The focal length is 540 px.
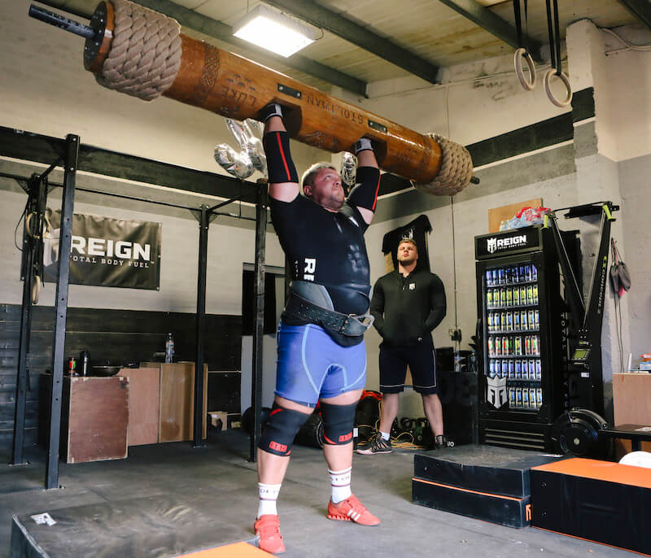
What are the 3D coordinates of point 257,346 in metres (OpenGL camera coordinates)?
(-0.55, -0.55, -4.37)

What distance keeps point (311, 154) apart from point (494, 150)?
289 centimetres

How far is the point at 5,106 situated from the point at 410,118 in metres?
4.30

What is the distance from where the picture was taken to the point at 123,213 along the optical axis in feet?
19.4

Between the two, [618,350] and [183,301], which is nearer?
[618,350]

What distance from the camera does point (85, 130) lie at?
5734 mm

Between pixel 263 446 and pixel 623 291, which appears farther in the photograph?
pixel 623 291

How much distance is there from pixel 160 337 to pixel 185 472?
2.35 metres

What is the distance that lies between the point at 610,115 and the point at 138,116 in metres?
4.83

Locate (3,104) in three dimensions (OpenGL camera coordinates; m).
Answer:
(-3.11, 1.69, -5.23)

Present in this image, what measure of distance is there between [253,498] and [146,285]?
138 inches

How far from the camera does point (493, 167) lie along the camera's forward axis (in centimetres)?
555

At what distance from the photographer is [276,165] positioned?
2402 millimetres

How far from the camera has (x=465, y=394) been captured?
488 centimetres

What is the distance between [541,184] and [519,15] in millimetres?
2017

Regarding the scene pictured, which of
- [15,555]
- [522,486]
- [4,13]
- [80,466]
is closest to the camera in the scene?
[15,555]

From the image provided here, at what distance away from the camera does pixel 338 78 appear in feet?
21.6

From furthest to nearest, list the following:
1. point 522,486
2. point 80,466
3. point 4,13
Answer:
point 4,13 → point 80,466 → point 522,486

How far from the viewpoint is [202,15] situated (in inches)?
212

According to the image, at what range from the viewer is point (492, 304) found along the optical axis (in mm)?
4887

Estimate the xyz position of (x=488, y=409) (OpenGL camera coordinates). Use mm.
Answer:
(1395, -1117, -4625)

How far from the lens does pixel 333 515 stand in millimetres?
2609

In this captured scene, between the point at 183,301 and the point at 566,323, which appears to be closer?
the point at 566,323
